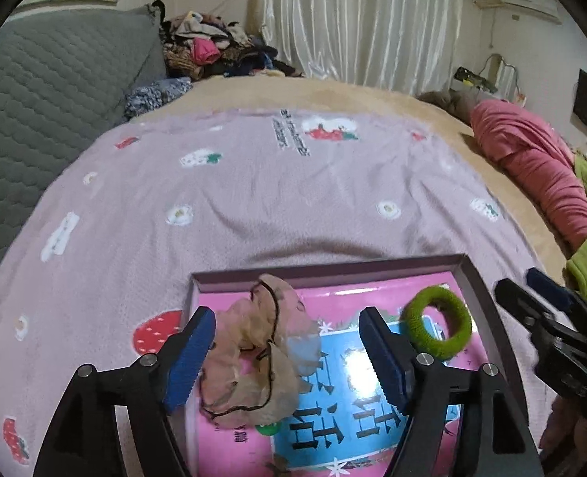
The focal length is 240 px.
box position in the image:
(332,270)
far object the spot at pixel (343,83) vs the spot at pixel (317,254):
spot at pixel (343,83)
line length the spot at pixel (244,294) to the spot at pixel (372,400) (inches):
5.8
